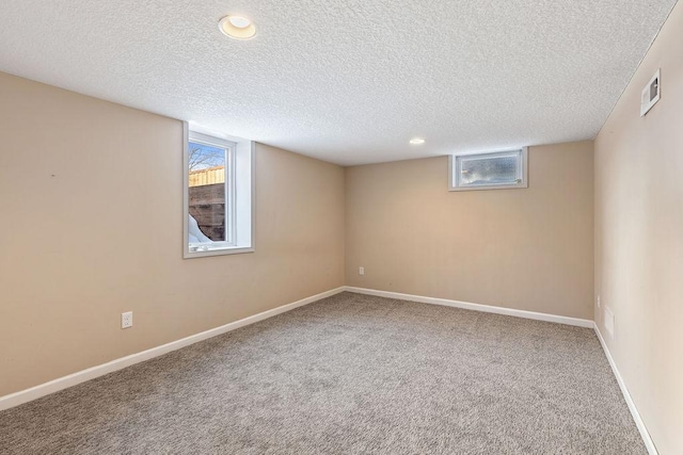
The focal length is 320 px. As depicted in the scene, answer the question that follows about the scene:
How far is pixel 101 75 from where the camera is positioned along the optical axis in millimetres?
2027

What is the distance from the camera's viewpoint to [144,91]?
7.45 ft

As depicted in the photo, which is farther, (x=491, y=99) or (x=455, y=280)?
(x=455, y=280)

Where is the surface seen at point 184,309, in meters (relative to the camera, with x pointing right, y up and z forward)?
(-1.48, -0.77, 3.00)

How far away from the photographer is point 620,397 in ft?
6.84

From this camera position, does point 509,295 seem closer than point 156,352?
No

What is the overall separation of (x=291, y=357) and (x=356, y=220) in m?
2.80

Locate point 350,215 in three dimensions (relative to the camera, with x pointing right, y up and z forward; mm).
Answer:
(148, 192, 5219)

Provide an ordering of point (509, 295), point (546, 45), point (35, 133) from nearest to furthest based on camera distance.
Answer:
point (546, 45)
point (35, 133)
point (509, 295)

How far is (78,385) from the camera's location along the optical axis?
226 cm

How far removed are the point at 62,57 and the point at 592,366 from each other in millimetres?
4201

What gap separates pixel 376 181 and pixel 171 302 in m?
3.23

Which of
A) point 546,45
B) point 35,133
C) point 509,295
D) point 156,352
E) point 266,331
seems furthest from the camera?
point 509,295

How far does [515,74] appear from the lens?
1.99 m

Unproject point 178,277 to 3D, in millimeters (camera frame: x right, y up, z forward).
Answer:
(-1510, -466, 2961)

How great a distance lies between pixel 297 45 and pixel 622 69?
1931mm

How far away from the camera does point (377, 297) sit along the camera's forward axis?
15.9 ft

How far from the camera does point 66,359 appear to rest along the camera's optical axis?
225 centimetres

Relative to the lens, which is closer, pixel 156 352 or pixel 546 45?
pixel 546 45

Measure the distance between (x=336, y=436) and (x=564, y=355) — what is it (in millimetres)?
2193

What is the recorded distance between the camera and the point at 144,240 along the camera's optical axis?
2.70m

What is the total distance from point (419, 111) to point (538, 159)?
6.62ft

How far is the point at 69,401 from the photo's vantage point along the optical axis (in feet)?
6.77
